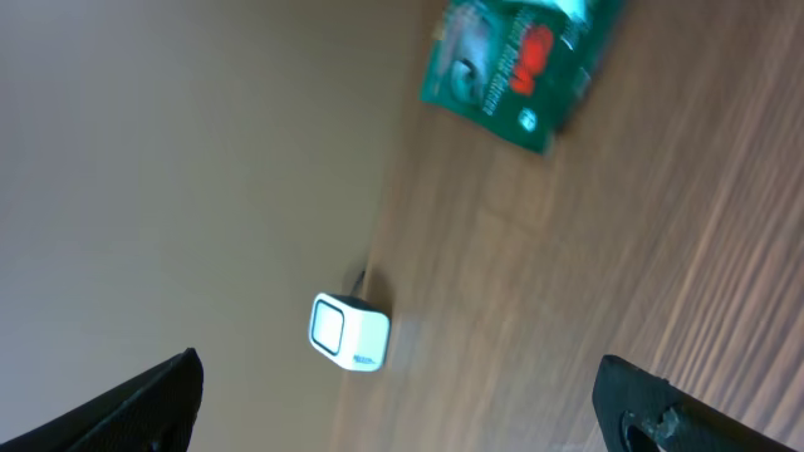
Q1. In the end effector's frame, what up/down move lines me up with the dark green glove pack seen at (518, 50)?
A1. up by 6.2 cm

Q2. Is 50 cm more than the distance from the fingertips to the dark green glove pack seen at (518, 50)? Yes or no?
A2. yes

